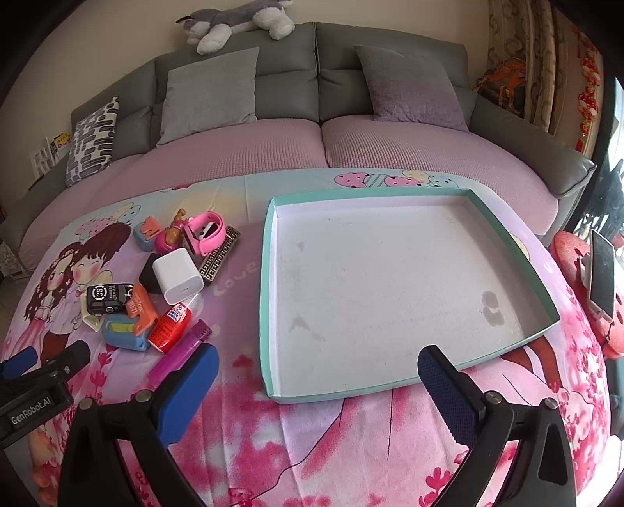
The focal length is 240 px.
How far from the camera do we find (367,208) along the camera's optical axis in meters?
0.304

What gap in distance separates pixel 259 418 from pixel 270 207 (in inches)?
8.80

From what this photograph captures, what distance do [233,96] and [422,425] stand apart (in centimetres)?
98.6

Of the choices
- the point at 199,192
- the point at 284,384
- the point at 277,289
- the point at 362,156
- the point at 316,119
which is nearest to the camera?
the point at 284,384

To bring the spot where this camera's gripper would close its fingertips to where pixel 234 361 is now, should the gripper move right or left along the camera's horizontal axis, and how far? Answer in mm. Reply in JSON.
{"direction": "left", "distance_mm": 70}

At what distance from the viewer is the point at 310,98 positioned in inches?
30.75

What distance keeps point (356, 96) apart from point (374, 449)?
102.2 cm

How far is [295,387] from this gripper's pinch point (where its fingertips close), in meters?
0.069

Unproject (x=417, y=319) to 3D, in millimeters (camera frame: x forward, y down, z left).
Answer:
(201, 40, -91)

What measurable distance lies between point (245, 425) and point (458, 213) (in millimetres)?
362

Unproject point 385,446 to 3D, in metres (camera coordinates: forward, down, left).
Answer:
(0.135, 0.122, -0.049)

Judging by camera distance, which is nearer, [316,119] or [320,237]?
[320,237]

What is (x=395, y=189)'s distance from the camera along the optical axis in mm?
291

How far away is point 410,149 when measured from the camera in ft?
1.592

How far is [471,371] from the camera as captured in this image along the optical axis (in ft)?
0.531

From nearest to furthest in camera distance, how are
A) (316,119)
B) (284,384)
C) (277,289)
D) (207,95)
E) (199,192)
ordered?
(284,384) < (277,289) < (199,192) < (207,95) < (316,119)

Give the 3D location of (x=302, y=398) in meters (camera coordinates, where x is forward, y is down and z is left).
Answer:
(0.149, 0.084, 0.009)

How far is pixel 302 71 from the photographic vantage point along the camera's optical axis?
0.733 metres

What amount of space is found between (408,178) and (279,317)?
325 mm

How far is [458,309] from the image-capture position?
202 millimetres

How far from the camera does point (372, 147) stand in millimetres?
497

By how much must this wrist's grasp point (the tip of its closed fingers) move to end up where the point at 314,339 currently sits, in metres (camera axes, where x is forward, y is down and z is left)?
(0.067, 0.017, 0.003)

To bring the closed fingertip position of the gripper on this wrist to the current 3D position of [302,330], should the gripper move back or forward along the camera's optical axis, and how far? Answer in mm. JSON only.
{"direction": "forward", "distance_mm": 74}

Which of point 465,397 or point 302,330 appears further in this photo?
point 302,330

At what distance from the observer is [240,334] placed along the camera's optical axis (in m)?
0.203

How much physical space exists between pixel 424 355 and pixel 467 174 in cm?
53.9

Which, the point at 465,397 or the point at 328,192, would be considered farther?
the point at 328,192
